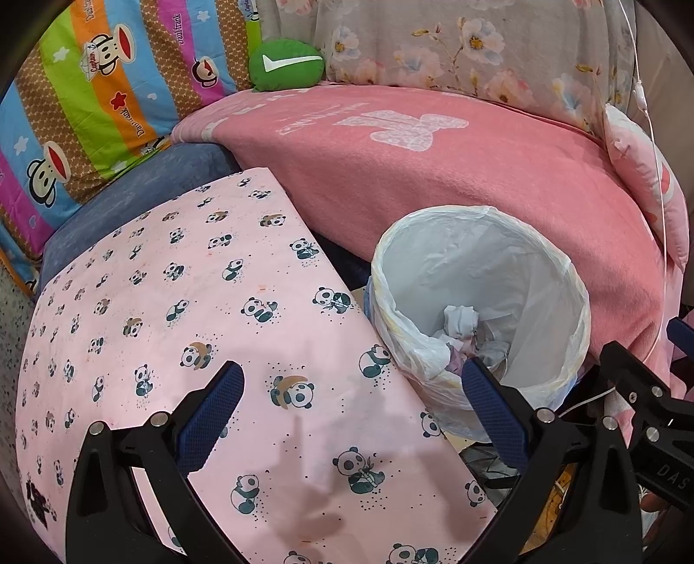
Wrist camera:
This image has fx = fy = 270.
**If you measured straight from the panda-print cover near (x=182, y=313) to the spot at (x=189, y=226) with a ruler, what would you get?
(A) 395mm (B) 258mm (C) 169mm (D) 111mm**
(C)

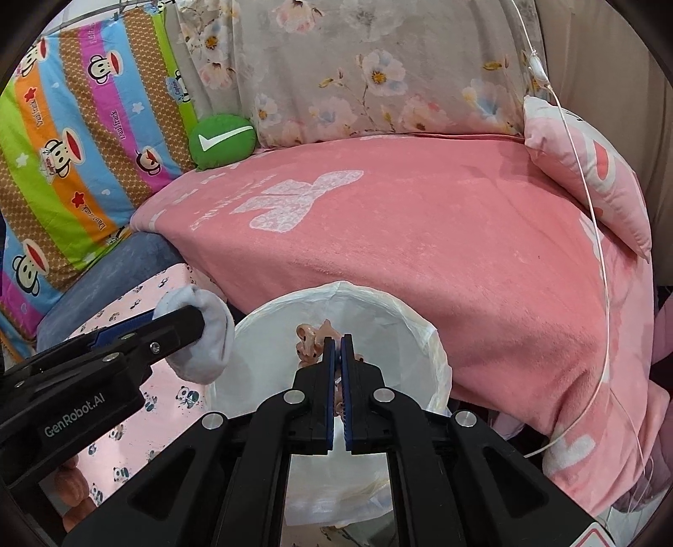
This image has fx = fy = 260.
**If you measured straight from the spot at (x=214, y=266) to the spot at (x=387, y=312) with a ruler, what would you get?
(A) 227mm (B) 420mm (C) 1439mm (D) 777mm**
(B)

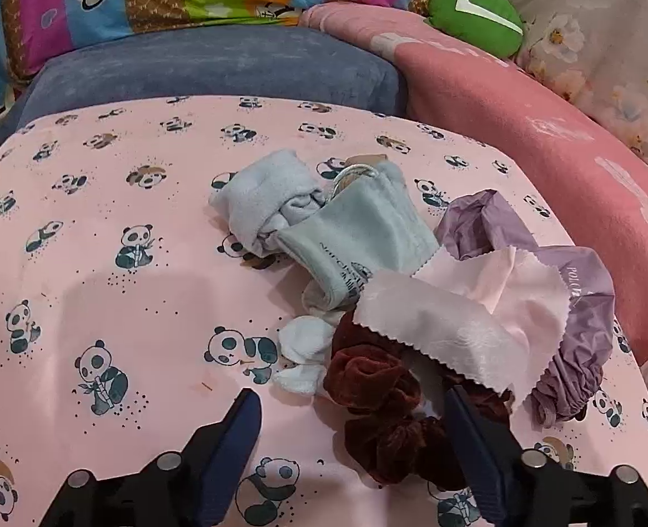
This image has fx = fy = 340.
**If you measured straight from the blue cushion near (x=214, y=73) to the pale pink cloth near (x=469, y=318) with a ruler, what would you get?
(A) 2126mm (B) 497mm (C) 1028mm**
(B)

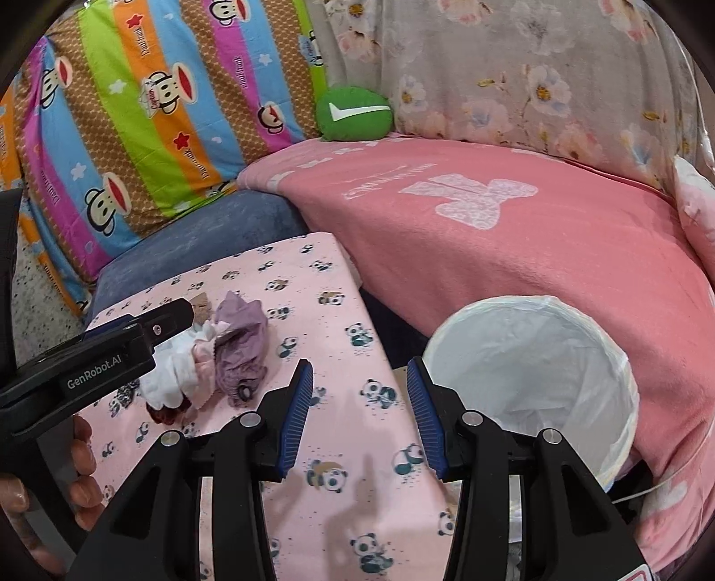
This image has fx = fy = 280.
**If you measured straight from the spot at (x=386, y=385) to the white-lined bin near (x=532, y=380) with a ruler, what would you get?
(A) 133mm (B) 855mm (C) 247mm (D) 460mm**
(C)

